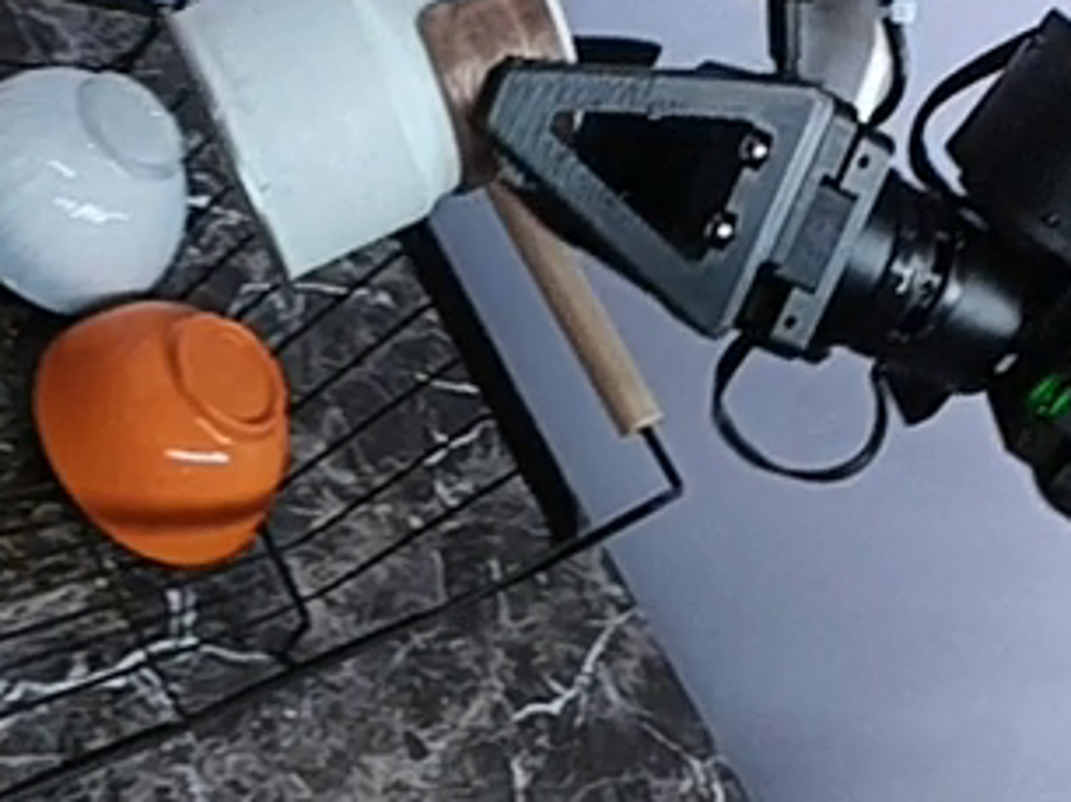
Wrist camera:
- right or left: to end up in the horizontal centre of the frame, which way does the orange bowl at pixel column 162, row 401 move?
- Right
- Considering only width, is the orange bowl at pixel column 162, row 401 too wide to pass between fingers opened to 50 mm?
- Yes
